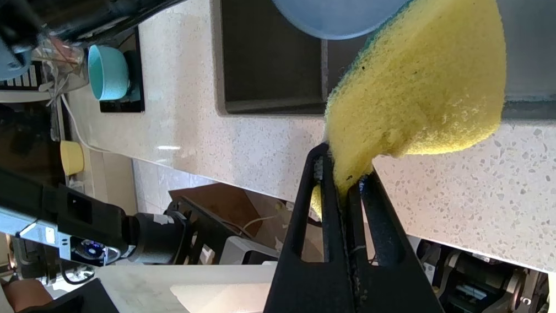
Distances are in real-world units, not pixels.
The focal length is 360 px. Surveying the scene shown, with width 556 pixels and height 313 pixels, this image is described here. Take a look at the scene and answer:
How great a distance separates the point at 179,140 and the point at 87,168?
2.490 feet

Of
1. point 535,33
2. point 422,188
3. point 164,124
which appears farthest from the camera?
point 164,124

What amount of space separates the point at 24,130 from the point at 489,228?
1.444 metres

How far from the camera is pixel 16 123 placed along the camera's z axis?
1.254m

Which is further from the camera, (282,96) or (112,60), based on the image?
(112,60)

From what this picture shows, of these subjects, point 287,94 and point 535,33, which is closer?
point 535,33

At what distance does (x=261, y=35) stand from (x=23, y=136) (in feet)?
3.580

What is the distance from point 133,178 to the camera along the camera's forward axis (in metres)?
3.514

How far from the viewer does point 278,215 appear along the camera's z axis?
6.011 ft

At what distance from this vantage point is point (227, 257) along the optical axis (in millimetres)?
548

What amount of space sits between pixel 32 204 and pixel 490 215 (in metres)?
0.519

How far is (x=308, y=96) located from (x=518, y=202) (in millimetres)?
449

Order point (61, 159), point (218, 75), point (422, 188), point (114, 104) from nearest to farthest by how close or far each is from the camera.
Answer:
point (422, 188), point (218, 75), point (114, 104), point (61, 159)

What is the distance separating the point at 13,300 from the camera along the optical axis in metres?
1.045

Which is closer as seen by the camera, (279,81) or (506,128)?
(506,128)

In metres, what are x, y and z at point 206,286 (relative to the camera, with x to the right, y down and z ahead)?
(-0.071, 0.130, 0.357)

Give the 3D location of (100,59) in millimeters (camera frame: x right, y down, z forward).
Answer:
(-362, -197, 762)

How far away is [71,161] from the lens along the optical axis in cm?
124.7

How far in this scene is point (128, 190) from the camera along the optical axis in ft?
11.415

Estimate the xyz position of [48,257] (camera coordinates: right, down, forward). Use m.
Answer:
(-0.716, 0.318, 1.151)

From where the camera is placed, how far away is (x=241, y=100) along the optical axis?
562 millimetres

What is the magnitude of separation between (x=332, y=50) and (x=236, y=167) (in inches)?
11.28

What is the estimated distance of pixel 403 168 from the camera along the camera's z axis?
30.0 centimetres
